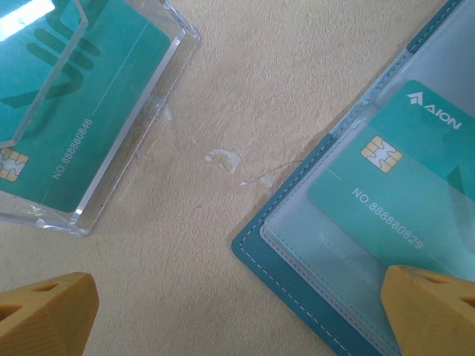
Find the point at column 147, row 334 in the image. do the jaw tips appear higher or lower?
Higher.
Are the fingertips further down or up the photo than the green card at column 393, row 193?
Down.
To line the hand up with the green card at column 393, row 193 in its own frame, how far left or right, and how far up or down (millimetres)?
52 mm to the right / 24 mm up.
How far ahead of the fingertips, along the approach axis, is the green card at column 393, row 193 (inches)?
About 0.6 in.
